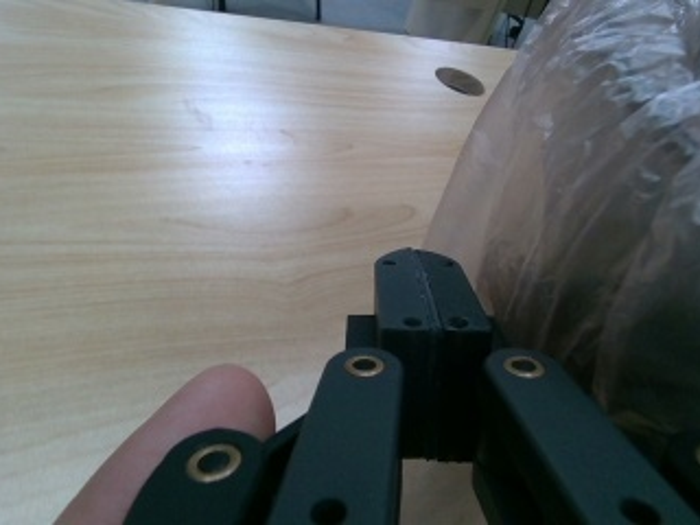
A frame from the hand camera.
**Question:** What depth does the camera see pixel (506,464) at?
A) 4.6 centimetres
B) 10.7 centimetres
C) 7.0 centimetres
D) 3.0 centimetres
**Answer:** C) 7.0 centimetres

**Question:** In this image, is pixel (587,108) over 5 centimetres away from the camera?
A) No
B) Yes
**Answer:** B) Yes

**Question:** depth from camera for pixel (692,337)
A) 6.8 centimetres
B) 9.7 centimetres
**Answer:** A) 6.8 centimetres

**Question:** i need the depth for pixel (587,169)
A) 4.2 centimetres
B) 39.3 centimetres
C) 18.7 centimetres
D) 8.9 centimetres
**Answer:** D) 8.9 centimetres

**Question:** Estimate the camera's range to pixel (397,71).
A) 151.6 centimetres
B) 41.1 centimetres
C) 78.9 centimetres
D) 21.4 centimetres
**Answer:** B) 41.1 centimetres

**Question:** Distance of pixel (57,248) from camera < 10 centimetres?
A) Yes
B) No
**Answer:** B) No

